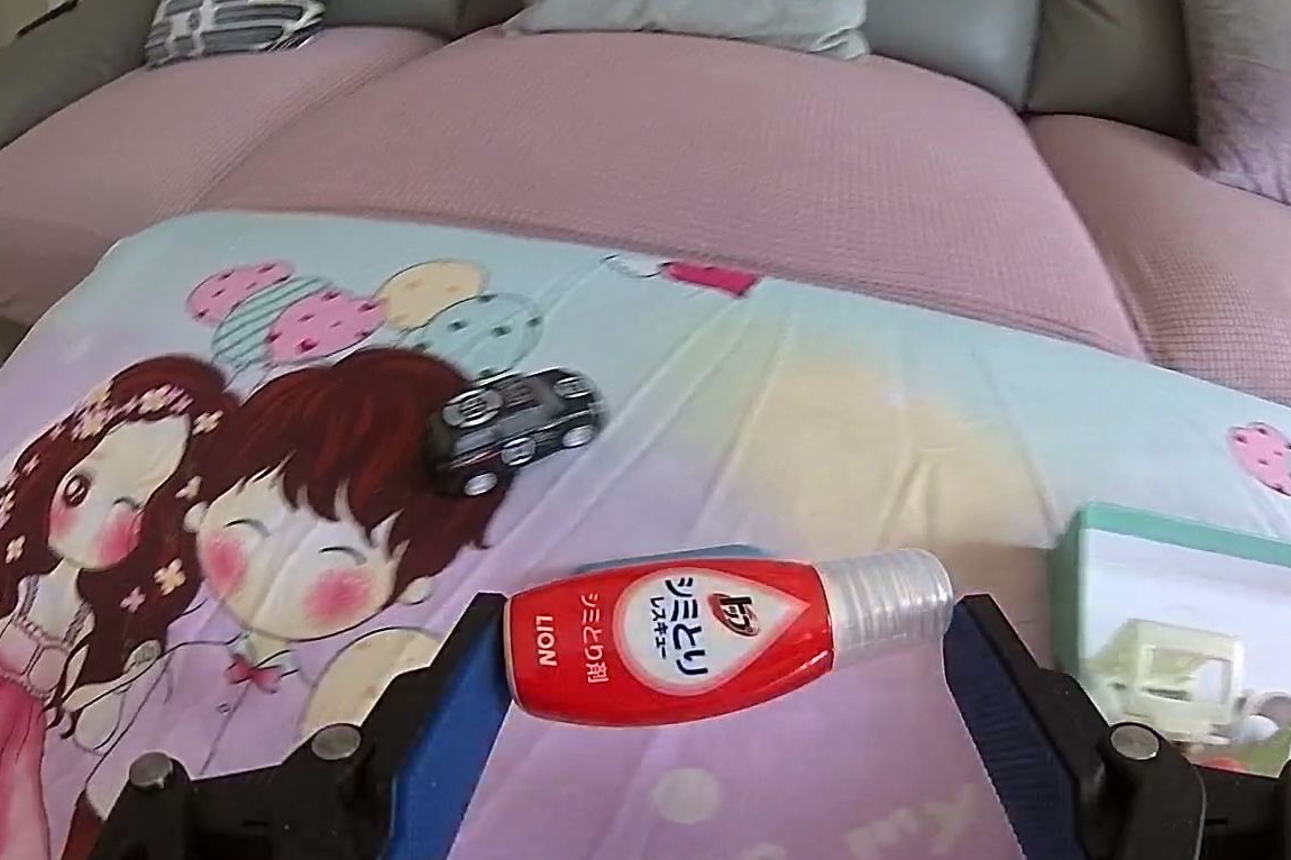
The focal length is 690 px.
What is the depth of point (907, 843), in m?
0.178
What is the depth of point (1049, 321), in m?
0.398
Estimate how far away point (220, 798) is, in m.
0.060
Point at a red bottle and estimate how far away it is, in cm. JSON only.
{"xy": [659, 642], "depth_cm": 10.3}
